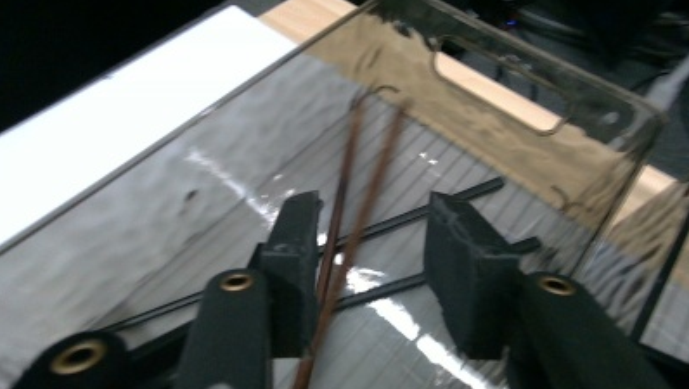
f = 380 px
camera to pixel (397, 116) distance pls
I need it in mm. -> roughly 262 millimeters
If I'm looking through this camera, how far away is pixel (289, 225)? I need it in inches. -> roughly 3.2 inches
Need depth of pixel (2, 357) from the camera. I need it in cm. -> roughly 13.9 centimeters
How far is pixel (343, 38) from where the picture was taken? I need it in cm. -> roughly 20.9 centimeters
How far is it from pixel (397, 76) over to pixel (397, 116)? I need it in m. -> roughly 0.029 meters
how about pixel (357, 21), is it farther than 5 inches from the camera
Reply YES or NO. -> YES
